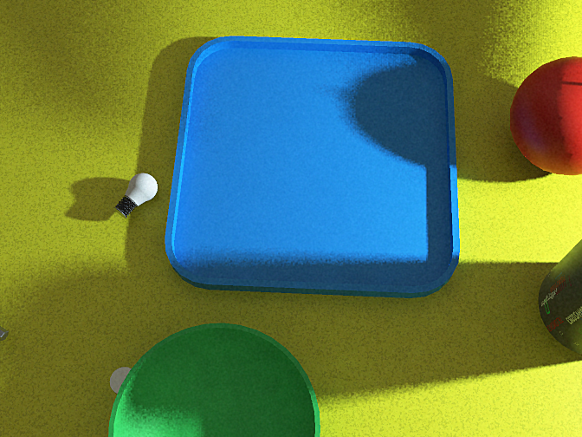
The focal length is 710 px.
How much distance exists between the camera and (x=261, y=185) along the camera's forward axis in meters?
0.517

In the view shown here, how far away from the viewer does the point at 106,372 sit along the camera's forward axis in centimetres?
46.9

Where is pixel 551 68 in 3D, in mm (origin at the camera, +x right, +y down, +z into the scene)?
(176, -101, 474)

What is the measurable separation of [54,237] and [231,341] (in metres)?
0.155

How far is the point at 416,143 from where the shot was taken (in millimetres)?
527

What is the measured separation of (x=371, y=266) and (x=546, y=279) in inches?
4.58

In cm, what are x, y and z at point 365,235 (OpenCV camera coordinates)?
(5.2, 1.2, 49.9)

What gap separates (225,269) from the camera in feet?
1.614

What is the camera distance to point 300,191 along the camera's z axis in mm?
514

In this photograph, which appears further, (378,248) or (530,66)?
(530,66)

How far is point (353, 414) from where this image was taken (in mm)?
455

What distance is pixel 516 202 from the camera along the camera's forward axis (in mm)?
510

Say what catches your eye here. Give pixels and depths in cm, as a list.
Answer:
- tray (315, 168): 52.1 cm
- bulb (137, 193): 50.1 cm

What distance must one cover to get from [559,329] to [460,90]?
20.0cm

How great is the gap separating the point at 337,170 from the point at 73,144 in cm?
20.0

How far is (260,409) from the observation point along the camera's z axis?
45.3 cm

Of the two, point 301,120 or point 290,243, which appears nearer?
point 290,243
